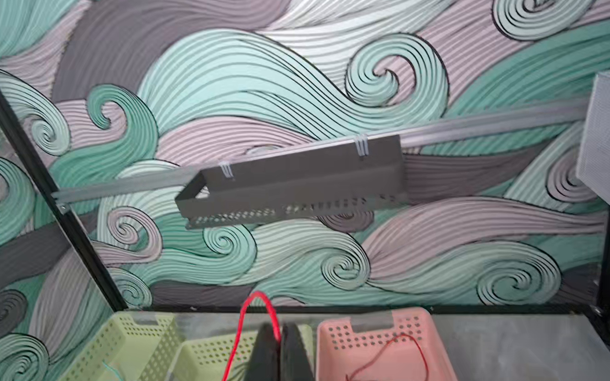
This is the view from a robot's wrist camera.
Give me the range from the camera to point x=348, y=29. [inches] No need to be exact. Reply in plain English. The camera sees point x=348, y=29 at a depth of 20 inches.
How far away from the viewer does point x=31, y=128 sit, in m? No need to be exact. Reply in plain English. The camera is separated from point x=31, y=128 by 0.69 meters.
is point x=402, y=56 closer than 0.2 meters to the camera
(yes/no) no
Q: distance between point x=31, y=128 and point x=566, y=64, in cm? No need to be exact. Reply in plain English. The Euclidean distance from point x=31, y=128 to point x=566, y=64 measures 108 centimeters.
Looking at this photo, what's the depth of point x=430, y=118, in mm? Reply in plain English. The camera sees point x=430, y=118 at a depth of 555 millimeters.
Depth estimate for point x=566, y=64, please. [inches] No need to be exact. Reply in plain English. In this image, the depth of point x=566, y=64 is roughly 19 inches.
